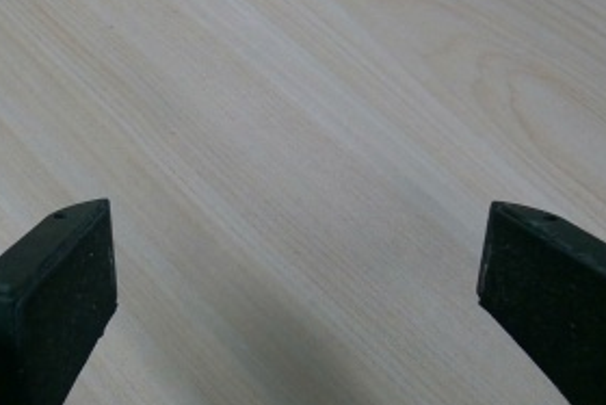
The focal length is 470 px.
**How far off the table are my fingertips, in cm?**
approx. 4cm

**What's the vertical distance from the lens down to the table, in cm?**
approx. 15cm

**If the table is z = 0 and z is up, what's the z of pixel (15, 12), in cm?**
approx. 0cm

